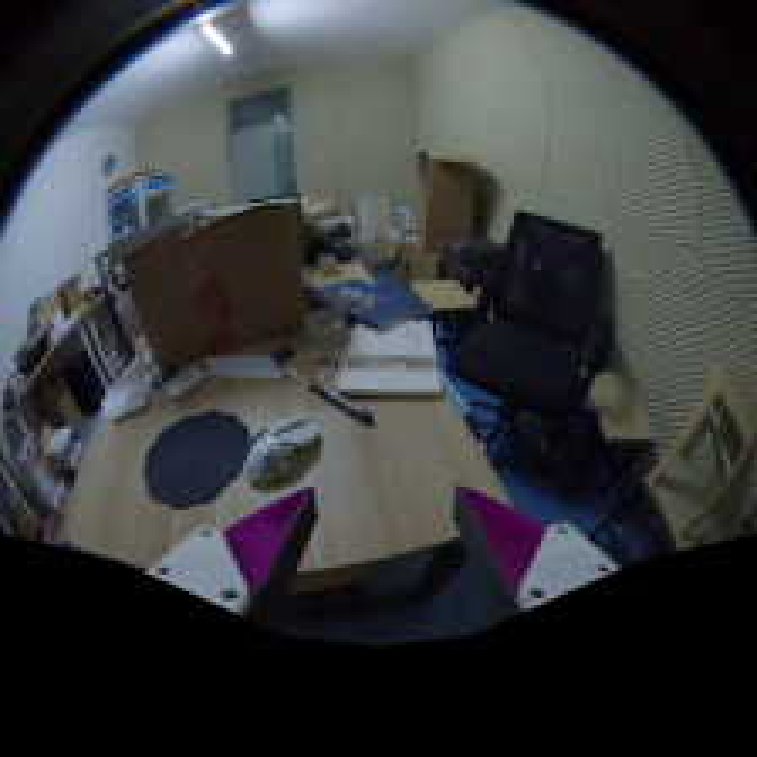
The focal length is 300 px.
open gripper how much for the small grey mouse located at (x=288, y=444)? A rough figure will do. 65 mm.
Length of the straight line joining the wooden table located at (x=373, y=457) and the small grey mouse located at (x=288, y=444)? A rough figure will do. 118 mm.
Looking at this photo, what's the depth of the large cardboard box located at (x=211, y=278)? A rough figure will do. 534 mm.
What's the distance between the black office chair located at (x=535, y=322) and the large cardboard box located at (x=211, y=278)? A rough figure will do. 1277 mm.
